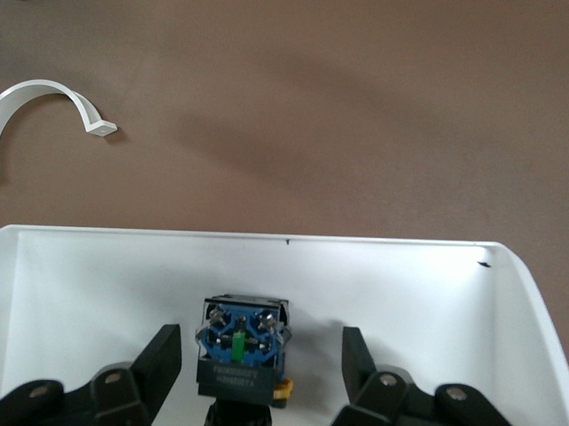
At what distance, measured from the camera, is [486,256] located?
0.158 m

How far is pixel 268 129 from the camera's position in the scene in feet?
1.290

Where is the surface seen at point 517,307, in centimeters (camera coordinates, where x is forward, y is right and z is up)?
(13.7, 9.3, -3.8)

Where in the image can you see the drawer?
(427, 284)

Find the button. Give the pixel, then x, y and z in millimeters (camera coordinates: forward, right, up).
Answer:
(239, 348), at (144, -20, -56)

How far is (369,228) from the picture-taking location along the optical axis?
1.215 feet

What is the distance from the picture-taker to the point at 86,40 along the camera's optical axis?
43.6 centimetres

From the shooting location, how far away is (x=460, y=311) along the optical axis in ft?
0.527

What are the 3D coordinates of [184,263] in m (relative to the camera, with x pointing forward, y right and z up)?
(0.181, -0.054, -0.026)

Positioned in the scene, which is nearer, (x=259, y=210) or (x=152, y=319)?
(x=152, y=319)

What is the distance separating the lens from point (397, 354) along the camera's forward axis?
16.6 cm

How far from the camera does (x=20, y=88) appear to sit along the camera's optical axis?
0.423 metres

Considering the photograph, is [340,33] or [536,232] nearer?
[536,232]

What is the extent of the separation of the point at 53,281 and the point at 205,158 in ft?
0.767

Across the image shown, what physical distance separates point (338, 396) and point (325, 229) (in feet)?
0.726

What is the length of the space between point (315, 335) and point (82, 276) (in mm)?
134

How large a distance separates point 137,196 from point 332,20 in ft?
1.006

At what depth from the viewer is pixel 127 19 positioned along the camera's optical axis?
43.0 cm

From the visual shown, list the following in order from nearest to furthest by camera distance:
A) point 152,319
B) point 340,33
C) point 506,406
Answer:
point 506,406
point 152,319
point 340,33
